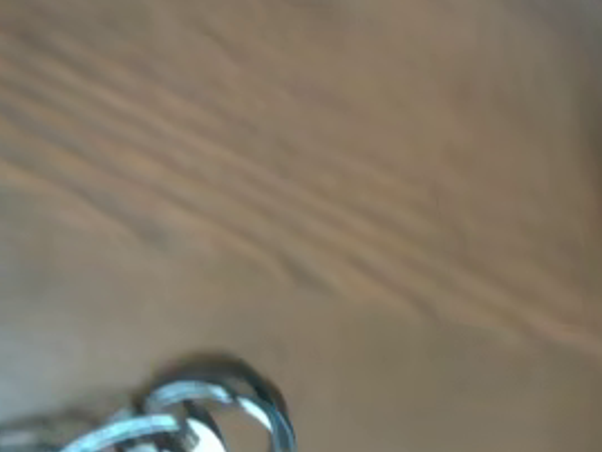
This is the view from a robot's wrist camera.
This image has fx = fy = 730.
what is distance of the point at (531,227) to the camera
[m] Number only.
0.469
Need to know if the point at (162,392) is further from the camera than the point at (477,97).
No
What's the range from the camera to the point at (74,193) in m? Number only.
0.328
